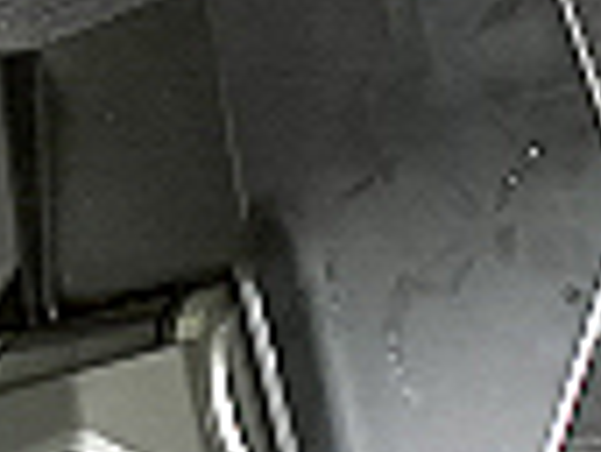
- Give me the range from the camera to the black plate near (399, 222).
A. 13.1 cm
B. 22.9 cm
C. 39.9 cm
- C.
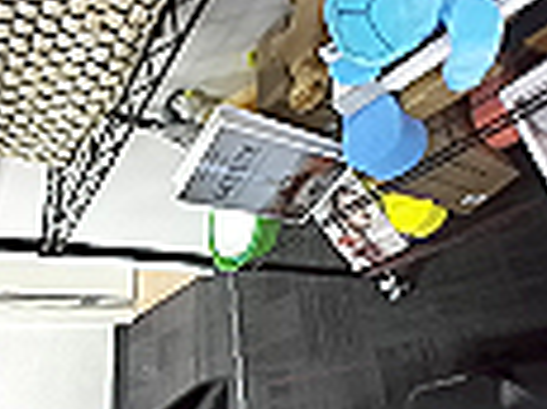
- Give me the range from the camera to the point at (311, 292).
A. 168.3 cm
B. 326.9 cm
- A.
